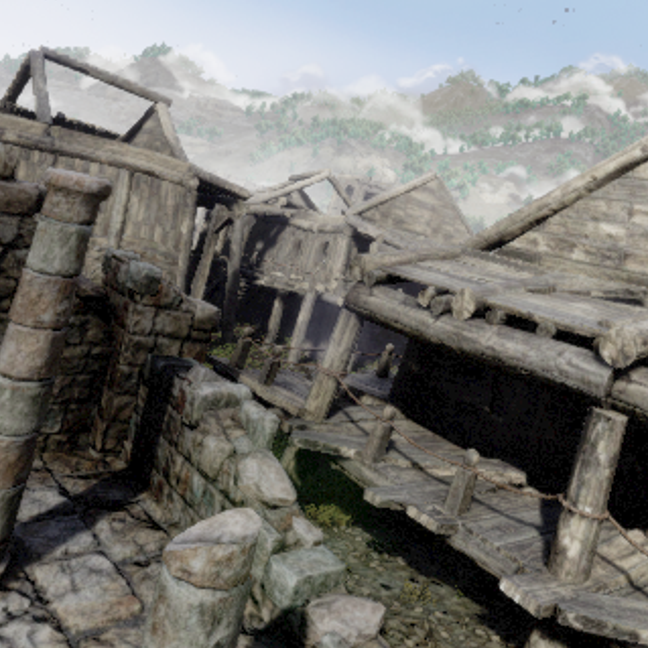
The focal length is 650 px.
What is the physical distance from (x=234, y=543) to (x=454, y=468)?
609 cm

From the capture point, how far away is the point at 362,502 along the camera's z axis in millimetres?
12066

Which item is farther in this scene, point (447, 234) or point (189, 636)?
point (447, 234)

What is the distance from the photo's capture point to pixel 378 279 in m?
10.1

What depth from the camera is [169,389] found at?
30.6 feet

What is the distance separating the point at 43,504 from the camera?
8.49m

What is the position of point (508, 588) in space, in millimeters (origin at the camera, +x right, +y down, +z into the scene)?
(1839, 2506, 6828)

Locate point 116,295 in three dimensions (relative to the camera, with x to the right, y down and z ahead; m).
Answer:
(-3.07, -0.51, 9.98)

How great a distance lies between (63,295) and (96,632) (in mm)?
3096

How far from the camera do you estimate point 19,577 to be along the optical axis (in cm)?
716

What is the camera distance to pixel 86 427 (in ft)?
32.8

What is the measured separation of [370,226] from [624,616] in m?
20.0

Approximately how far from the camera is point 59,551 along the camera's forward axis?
25.3 feet

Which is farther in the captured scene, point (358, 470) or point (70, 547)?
point (358, 470)

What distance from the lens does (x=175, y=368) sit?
9522 mm

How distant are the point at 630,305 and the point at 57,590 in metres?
7.49

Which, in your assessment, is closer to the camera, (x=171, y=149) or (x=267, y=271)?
(x=171, y=149)

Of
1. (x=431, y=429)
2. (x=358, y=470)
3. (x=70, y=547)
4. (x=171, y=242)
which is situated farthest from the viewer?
(x=171, y=242)

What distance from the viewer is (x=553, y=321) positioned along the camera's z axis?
306 inches

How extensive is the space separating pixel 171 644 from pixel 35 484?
5.70 m

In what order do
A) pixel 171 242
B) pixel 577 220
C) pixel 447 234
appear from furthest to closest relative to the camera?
pixel 447 234 > pixel 171 242 > pixel 577 220

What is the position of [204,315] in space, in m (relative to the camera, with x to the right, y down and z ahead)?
(-1.81, -0.21, 10.19)

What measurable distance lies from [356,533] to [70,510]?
4.48 meters
